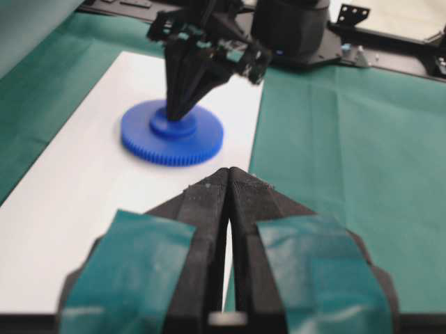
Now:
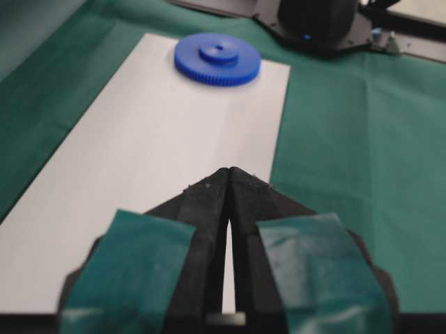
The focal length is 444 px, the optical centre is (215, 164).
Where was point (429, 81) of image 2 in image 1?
[397, 92]
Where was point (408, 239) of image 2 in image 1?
[380, 240]
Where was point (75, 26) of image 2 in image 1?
[52, 45]
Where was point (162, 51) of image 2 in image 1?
[139, 67]
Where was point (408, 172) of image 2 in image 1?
[378, 177]
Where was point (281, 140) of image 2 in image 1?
[256, 149]
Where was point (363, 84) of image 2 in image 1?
[334, 96]
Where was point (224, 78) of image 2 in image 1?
hidden
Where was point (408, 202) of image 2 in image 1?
[380, 205]
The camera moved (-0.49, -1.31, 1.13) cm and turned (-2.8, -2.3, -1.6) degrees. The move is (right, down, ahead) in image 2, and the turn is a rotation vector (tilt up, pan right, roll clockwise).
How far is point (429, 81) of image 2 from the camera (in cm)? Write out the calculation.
Match in image 1: (397, 92)
Lens distortion: small
With the camera's turn undone = (397, 92) rotated by (2.8, 2.3, 1.6) degrees = (422, 74)
Parallax in x = 422 - 429 = -7 px, too small to triangulate
Depth by eye ≈ 64.4 cm
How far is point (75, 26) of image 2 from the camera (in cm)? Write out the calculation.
Match in image 1: (52, 45)
Lens distortion: small
With the camera's turn undone = (52, 45) rotated by (2.8, 2.3, 1.6) degrees = (73, 19)
Parallax in y = 19 - 26 = -7 px, too small to triangulate
Depth by eye ≈ 62.5 cm
